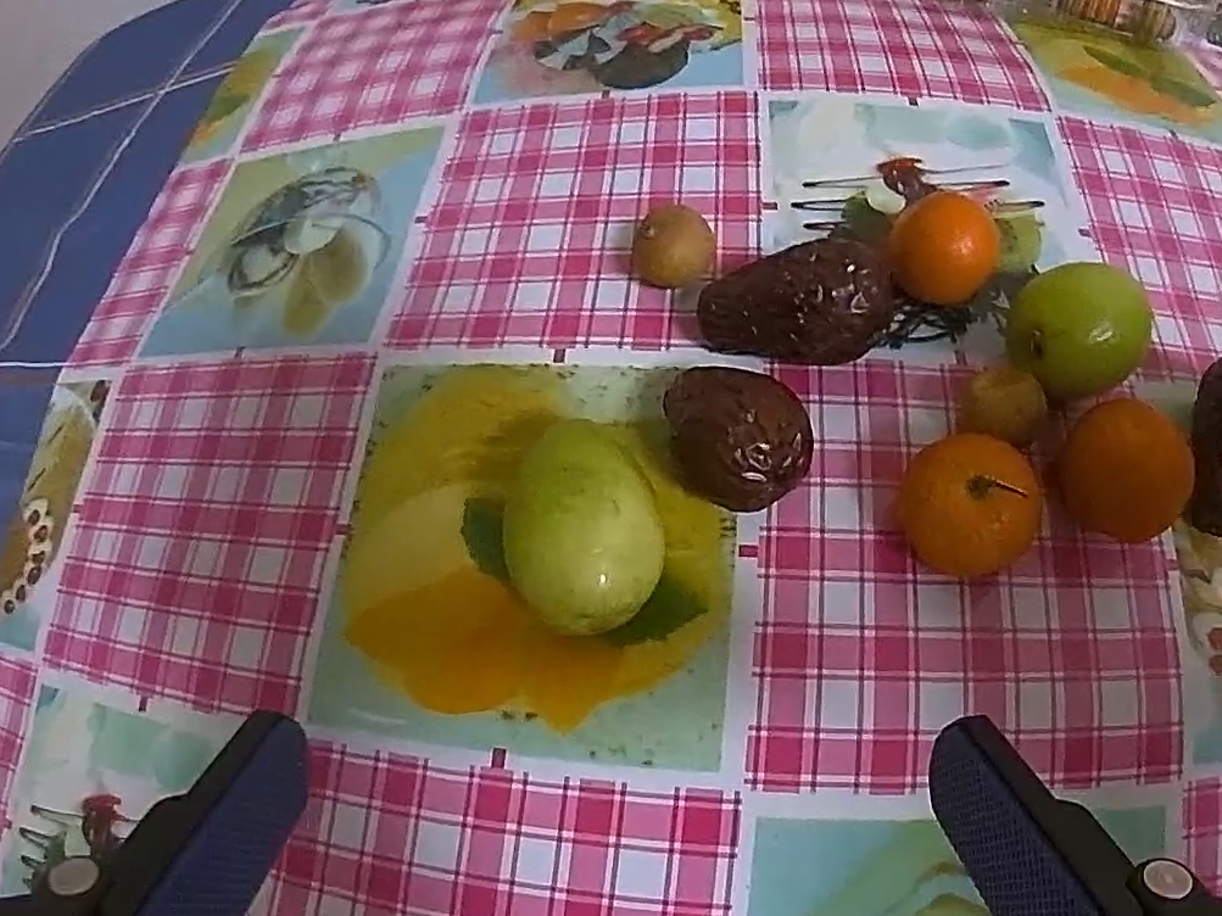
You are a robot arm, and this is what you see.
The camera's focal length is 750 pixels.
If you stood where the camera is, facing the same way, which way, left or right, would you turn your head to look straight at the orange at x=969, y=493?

right

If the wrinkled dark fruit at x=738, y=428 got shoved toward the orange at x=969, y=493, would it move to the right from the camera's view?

yes

